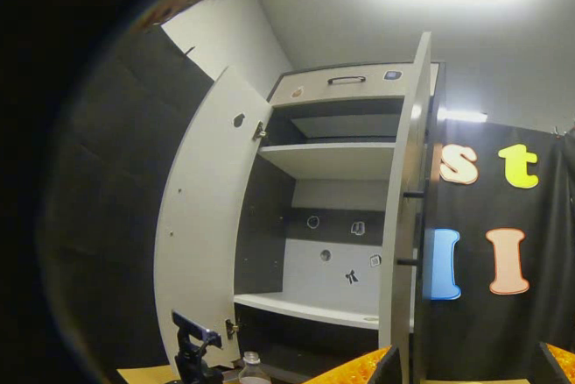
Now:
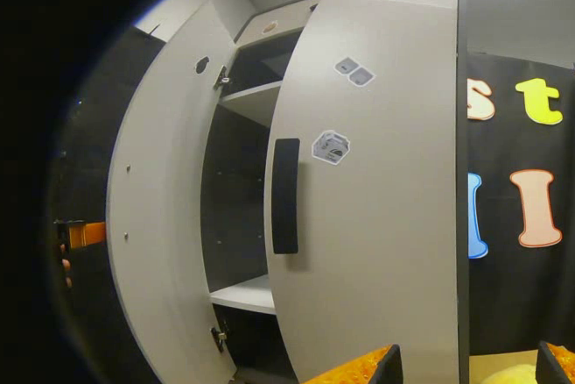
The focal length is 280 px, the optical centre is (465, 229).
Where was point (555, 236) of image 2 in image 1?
[523, 285]
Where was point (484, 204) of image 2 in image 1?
[461, 256]
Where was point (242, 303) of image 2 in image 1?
[260, 304]
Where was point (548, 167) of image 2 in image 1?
[521, 226]
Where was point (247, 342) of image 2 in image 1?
[253, 339]
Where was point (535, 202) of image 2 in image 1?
[506, 256]
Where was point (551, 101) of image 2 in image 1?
[529, 166]
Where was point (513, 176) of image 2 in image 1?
[488, 234]
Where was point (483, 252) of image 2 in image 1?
[456, 294]
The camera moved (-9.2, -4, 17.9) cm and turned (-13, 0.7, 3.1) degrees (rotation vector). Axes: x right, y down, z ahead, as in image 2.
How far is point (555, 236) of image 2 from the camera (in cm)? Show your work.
In image 1: (523, 285)
Lens distortion: too large to triangulate
Depth ≈ 96.4 cm
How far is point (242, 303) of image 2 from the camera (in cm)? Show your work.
In image 1: (260, 304)
Lens distortion: too large to triangulate
Depth ≈ 37.4 cm
